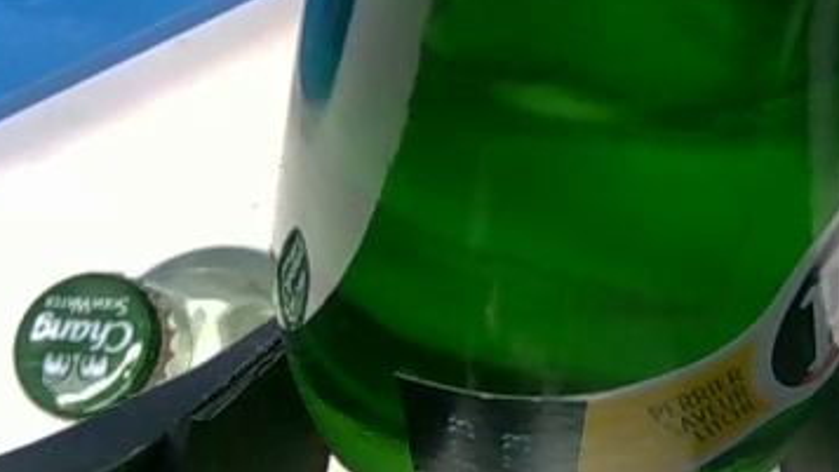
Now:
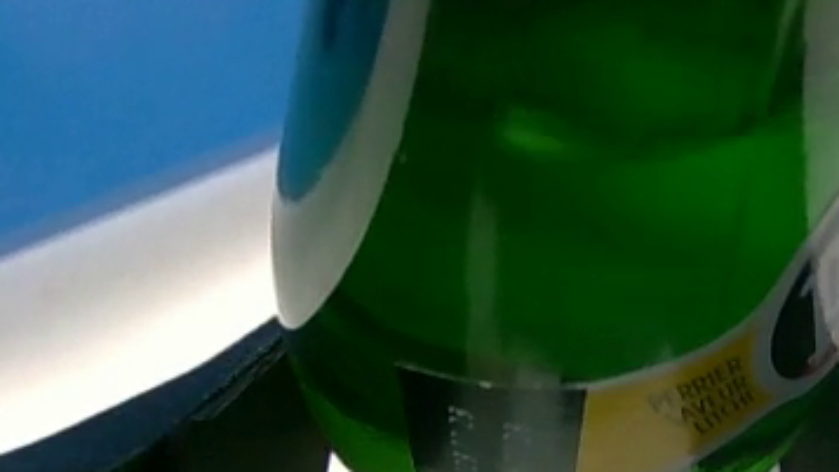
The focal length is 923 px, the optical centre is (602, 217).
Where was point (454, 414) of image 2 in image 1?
on the gripper
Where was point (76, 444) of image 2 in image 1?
on the gripper
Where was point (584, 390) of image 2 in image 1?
moved
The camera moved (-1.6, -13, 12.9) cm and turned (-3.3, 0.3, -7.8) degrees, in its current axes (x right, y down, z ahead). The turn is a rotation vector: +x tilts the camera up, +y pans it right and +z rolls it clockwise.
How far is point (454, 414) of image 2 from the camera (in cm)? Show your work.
Match in image 1: it moves with the camera, so can't triangulate
Estimated depth ≈ 6.5 cm
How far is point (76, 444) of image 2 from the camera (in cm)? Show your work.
Match in image 1: it moves with the camera, so can't triangulate
Estimated depth ≈ 8.7 cm
